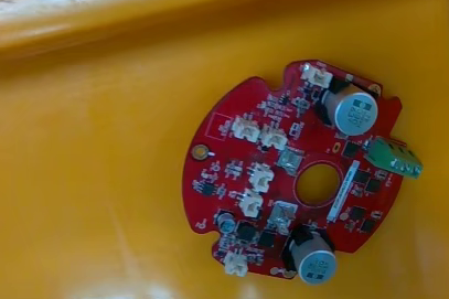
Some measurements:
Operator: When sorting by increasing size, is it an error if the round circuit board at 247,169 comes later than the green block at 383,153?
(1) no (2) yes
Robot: (1)
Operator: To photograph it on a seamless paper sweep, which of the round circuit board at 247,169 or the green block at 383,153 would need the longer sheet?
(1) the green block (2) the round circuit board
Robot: (2)
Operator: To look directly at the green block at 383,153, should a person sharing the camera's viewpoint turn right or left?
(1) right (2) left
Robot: (1)
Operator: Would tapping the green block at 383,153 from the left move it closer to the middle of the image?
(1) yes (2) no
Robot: (2)
